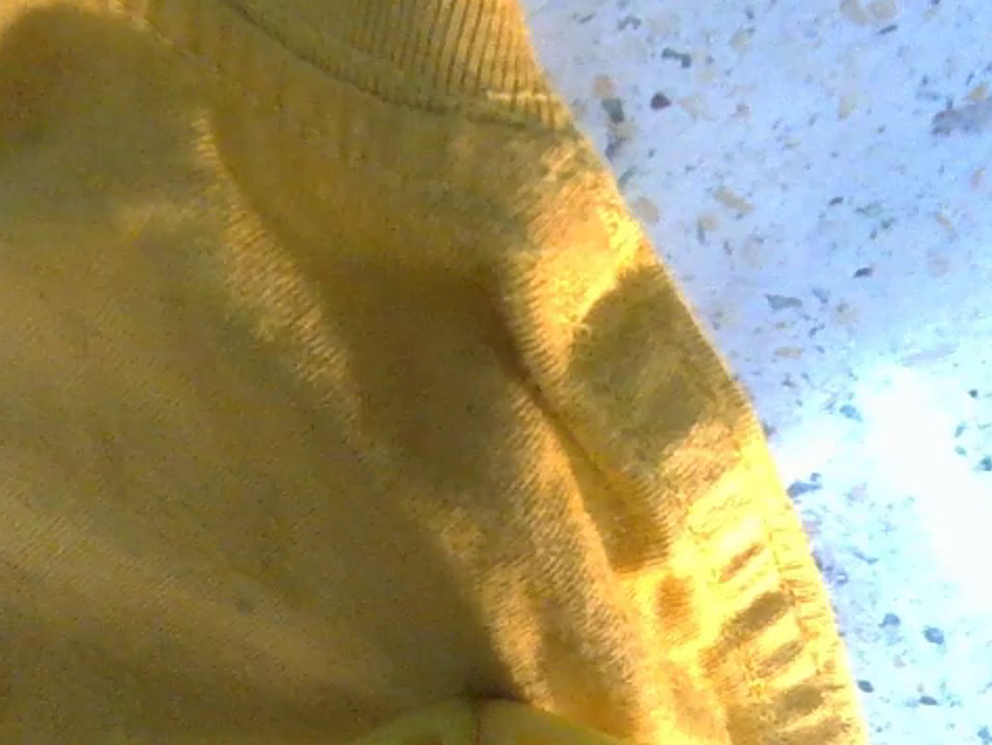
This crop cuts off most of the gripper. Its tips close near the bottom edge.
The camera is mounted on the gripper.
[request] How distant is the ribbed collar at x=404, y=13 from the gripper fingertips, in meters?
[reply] About 0.076 meters.
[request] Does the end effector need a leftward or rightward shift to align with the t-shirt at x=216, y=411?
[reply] Left.
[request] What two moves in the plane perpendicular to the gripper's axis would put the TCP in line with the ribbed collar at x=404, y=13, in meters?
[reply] 0.007 meters to the left, then 0.074 meters up.
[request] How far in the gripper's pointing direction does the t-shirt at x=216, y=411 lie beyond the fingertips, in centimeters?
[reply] About 0.9 centimeters.
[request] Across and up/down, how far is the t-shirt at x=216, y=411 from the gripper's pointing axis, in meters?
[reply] 0.028 meters to the left, then 0.037 meters up.
